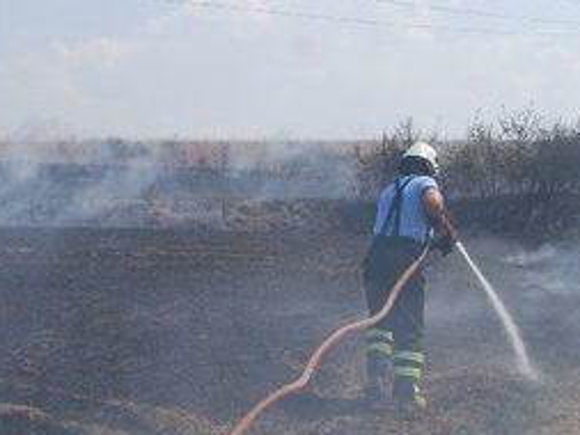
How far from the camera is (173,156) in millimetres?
47222

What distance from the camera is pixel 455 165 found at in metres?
27.4

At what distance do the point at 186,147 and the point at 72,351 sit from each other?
43531mm

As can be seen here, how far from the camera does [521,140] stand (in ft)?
85.4

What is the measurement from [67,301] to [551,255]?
35.4 feet

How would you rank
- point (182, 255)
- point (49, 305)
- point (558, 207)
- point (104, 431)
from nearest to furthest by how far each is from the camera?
point (104, 431)
point (49, 305)
point (182, 255)
point (558, 207)

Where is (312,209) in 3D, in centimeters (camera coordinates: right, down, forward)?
(56, -21, 2854)

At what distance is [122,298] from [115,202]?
16.8m

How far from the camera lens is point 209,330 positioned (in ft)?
38.5

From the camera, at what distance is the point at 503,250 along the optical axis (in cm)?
2201

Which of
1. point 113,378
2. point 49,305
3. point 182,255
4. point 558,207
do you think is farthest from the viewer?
point 558,207

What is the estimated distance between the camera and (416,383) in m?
8.84

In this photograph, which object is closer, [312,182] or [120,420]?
[120,420]

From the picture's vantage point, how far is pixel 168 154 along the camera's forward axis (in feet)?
163

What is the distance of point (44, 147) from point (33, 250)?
106ft

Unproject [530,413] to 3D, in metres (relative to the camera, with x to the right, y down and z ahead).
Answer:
(1.83, 1.50, 8.79)

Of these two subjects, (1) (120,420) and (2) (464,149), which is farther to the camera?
(2) (464,149)

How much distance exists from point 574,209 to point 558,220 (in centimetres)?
65

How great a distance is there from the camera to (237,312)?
42.7ft

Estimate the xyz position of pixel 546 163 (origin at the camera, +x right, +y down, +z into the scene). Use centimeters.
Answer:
(573, -123, 2553)

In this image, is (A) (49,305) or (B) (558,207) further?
(B) (558,207)

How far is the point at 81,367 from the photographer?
31.5 ft

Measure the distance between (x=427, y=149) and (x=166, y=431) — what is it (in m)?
3.54
